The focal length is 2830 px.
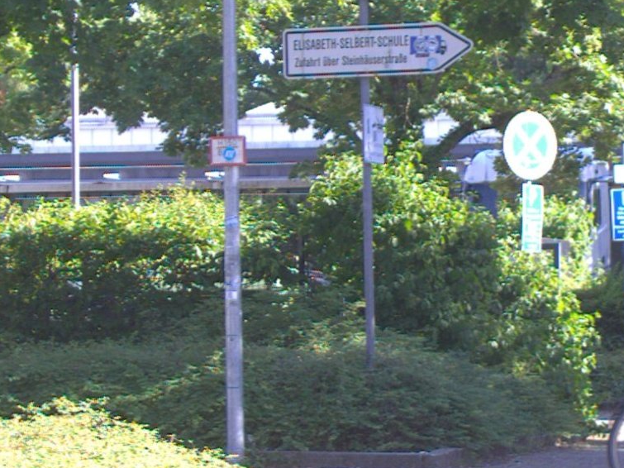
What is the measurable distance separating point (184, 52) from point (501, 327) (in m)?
14.9

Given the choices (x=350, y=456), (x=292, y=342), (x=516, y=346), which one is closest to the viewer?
(x=350, y=456)

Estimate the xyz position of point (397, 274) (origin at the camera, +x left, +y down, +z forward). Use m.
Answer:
(-0.69, 0.33, 22.98)

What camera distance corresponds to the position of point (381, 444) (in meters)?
19.4

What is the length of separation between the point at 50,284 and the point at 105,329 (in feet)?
2.06

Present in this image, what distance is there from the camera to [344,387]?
64.2 ft

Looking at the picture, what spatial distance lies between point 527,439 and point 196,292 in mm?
3386

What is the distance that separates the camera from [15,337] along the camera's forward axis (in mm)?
22135

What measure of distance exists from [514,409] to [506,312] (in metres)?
2.79

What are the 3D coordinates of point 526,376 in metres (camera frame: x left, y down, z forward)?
(-1.70, 1.13, 22.55)

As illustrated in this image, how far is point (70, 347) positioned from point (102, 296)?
4.85ft

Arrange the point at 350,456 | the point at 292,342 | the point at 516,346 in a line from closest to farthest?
the point at 350,456 → the point at 292,342 → the point at 516,346

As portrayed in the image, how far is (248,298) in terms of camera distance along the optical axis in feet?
75.5

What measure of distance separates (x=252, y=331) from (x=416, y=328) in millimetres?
3587

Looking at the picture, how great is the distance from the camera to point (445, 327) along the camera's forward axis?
22.4m

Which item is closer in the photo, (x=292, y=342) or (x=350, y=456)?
(x=350, y=456)

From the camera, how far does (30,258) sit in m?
23.3

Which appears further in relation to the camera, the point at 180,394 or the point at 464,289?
the point at 464,289

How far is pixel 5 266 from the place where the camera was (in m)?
22.2

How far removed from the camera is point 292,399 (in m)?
19.5

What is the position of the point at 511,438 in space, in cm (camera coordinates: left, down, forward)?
(-142, 145, 2025)

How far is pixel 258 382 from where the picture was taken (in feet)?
62.4
